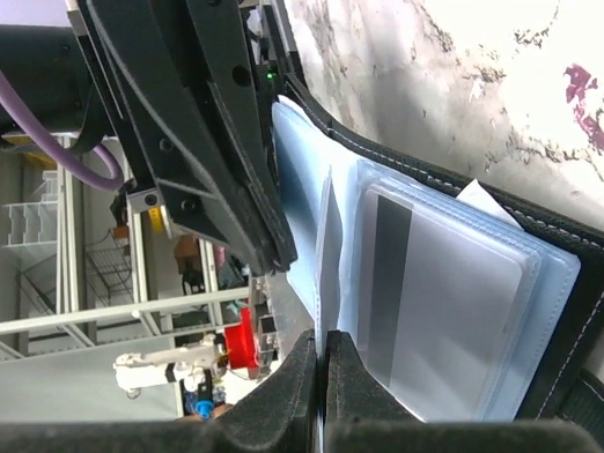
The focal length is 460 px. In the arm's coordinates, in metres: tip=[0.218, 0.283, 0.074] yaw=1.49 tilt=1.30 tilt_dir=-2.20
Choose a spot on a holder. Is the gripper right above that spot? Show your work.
Holder: at (594, 283)
Going straight down, the gripper lands at: (405, 327)
Offset right in the picture ≈ 0.053 m
Offset up in the picture ≈ 0.031 m
Picture right, in the arm's axes = (cos(yaw), sin(yaw)) = (cos(1.49), sin(1.49)) = (0.081, 0.997)
Picture up, in the arm's axes = (-sin(yaw), cos(yaw)) = (-0.997, 0.081)
Move = offset right × picture right + offset up × picture up = 0.053 × (0.081, 0.997) + 0.031 × (-0.997, 0.081) = (-0.027, 0.055) m
Goal = tip + move = (0.218, 0.283) + (-0.027, 0.055) = (0.191, 0.338) m
Distance to move = √((-0.027)² + 0.055²) = 0.061 m
Lined up (within 0.02 m)? 0.061 ≥ 0.02, so no
